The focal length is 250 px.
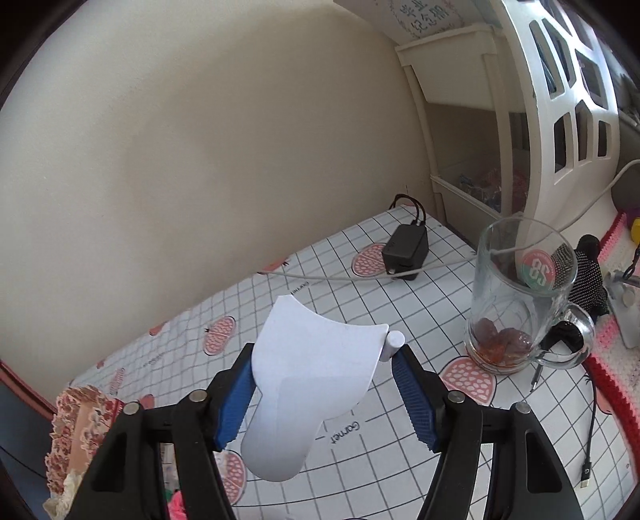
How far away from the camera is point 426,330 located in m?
0.24

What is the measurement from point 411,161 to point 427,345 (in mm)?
371

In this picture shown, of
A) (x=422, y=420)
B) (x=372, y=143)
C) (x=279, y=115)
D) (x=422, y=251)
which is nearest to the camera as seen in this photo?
(x=422, y=420)

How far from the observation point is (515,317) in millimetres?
140

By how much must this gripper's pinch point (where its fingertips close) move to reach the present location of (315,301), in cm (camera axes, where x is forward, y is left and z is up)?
(19.9, 1.3, 1.1)

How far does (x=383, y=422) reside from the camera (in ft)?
0.63

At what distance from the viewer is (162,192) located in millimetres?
349

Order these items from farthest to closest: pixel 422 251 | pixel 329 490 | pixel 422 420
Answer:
pixel 422 251, pixel 329 490, pixel 422 420

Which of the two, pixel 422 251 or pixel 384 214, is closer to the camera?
pixel 422 251

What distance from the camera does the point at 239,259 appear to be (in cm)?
47.4

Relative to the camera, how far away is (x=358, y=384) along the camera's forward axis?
96 mm

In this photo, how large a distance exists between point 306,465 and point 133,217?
19.16 inches

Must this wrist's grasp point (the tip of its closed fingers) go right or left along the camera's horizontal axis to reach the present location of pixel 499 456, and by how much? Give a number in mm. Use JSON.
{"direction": "right", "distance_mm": 57}

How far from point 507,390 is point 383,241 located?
271mm

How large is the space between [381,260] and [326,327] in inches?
9.80

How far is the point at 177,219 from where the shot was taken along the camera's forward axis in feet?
1.27

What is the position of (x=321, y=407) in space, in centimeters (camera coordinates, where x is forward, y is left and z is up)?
(9.2, 0.1, -5.1)

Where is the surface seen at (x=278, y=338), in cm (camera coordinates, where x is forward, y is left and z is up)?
(10.6, 2.0, -2.5)

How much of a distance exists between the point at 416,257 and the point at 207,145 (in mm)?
365

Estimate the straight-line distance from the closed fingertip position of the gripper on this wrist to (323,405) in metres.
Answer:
0.04

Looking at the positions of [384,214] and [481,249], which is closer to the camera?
[481,249]

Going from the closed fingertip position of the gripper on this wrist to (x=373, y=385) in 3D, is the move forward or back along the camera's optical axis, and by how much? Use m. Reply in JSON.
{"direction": "forward", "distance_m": 0.093}

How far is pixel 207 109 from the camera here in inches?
11.41

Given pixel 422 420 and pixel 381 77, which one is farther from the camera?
pixel 381 77

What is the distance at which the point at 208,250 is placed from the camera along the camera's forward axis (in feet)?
1.45

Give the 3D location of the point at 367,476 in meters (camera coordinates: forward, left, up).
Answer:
(0.160, -0.037, -0.166)

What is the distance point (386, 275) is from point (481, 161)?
1.208 feet
